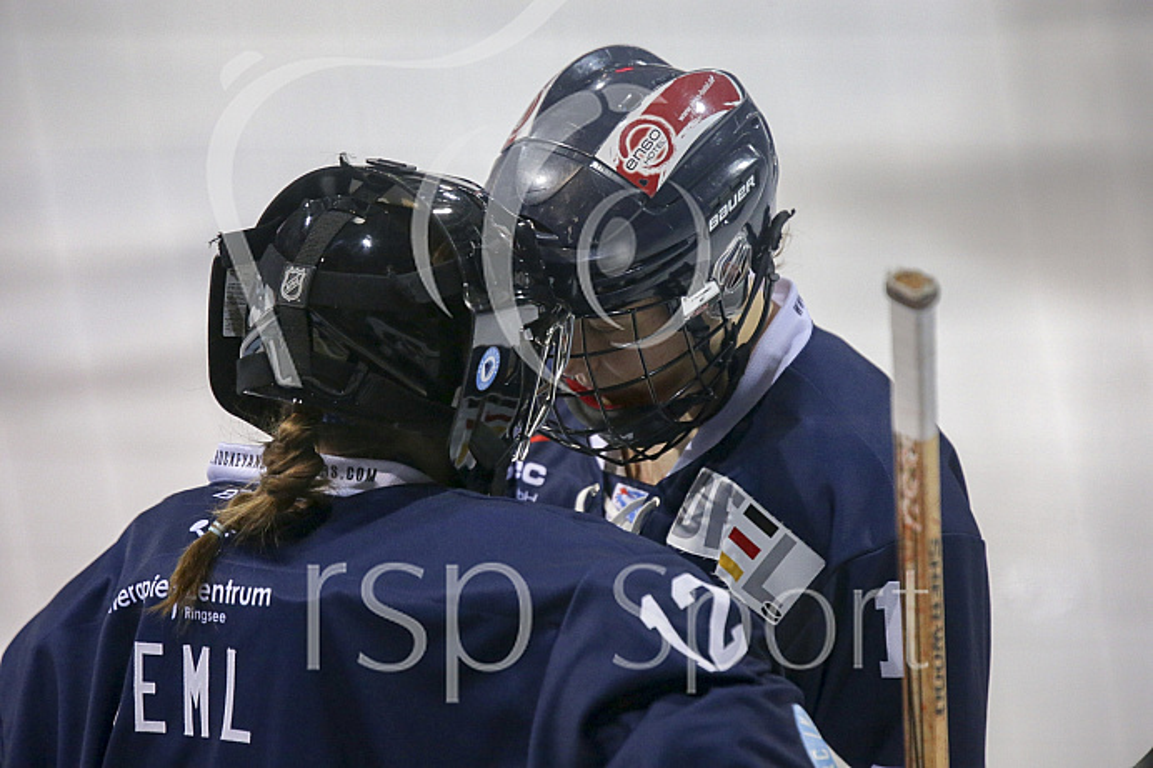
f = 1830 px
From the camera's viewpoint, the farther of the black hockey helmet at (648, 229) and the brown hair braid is the black hockey helmet.
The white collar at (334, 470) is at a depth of 1.27 m.
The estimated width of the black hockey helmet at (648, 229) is 0.21 m.
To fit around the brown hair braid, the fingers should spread 0.04 m.
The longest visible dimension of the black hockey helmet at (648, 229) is 0.34 m.
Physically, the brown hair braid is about 0.17 m in length.
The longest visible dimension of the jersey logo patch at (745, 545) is 0.13 m.
